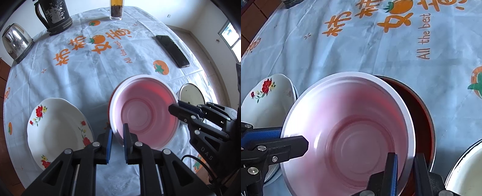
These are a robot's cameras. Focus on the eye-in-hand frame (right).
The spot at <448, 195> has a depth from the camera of 7 cm.
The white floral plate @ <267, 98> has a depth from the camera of 30 cm.
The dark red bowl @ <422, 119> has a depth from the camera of 13 cm.
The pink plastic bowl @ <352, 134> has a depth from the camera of 19 cm.
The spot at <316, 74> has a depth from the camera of 31 cm.
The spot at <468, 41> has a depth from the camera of 22 cm.
